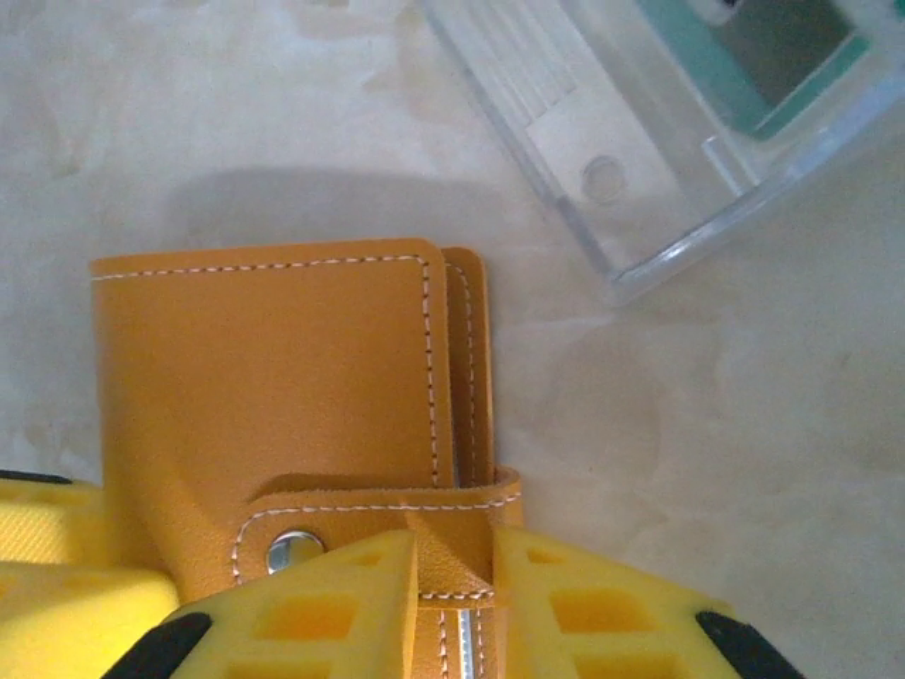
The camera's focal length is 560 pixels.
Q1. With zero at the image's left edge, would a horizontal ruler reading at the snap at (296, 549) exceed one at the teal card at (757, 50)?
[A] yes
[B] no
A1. [B] no

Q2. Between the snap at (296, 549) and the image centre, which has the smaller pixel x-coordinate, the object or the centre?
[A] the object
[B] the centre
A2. [A] the object

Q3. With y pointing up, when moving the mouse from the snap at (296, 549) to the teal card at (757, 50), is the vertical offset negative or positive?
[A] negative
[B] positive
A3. [B] positive

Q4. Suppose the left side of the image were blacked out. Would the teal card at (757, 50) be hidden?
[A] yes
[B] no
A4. [B] no

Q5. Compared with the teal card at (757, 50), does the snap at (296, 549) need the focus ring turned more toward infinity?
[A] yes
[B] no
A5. [A] yes

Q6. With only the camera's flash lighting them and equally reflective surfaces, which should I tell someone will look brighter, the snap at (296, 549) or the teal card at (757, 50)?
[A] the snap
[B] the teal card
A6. [B] the teal card

